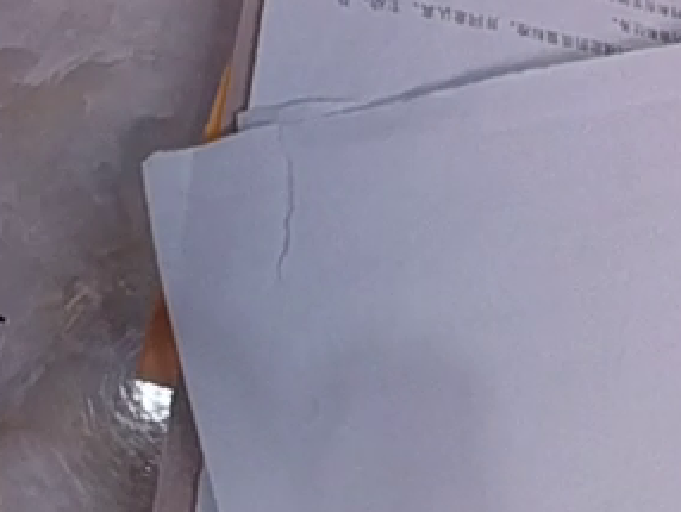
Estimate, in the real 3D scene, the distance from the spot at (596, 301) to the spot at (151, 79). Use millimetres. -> 130
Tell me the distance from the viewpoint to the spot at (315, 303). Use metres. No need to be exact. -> 0.19
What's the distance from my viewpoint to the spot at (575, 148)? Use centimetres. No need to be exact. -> 21
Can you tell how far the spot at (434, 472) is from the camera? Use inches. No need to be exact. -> 7
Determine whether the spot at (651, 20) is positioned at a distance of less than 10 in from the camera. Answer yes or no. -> Yes.
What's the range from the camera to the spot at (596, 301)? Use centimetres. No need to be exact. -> 20
